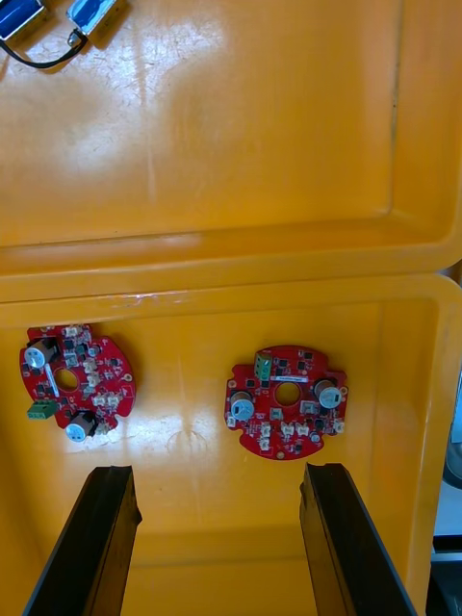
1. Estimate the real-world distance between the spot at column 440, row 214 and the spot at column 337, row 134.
8 cm
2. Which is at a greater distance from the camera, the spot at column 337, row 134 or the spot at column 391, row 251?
That's the spot at column 337, row 134.
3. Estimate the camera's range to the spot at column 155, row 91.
Roughly 22 cm.
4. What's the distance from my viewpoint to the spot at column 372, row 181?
Maybe 24 cm.
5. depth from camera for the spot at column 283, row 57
It's 22 cm away.
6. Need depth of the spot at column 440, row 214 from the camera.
Roughly 19 cm from the viewpoint.
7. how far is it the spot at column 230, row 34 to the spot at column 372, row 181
They're about 12 cm apart.
